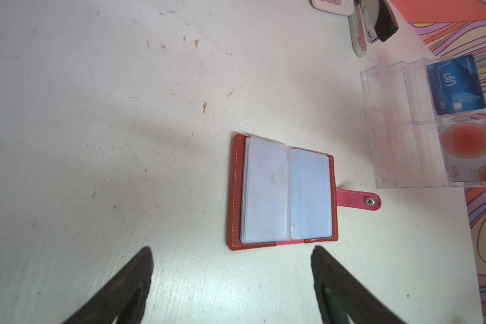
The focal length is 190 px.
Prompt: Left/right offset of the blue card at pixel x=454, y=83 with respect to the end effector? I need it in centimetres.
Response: Something like 35.7 centimetres to the right.

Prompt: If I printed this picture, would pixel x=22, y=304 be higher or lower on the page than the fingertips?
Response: In the picture, pixel x=22, y=304 appears lower than the fingertips.

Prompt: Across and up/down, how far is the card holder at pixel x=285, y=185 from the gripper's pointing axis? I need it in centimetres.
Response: It's 6.1 centimetres to the right and 4.1 centimetres down.

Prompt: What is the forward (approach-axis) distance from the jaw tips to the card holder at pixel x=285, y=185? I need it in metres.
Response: Approximately 0.112 metres.

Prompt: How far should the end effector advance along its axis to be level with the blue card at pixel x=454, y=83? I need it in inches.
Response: 9.8 inches along the approach axis.

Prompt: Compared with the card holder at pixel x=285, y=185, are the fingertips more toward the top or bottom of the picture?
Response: The fingertips are nearer the bottom of the picture than the card holder at pixel x=285, y=185.

